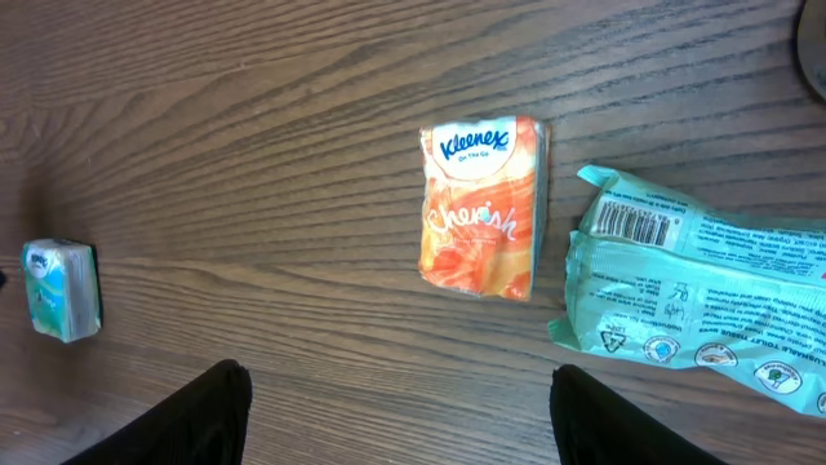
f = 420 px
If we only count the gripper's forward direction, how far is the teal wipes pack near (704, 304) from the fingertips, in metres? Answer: About 0.056 m.
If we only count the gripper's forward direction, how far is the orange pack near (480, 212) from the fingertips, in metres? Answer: About 0.092 m.
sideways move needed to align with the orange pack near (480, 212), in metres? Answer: Estimate: 0.030 m right.
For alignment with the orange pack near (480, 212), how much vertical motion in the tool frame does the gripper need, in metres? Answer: Approximately 0.005 m up.
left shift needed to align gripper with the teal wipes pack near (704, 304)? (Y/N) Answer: N
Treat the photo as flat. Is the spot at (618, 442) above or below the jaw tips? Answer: The spot at (618, 442) appears below the jaw tips in the photo.
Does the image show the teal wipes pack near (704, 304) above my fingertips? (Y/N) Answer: Y.
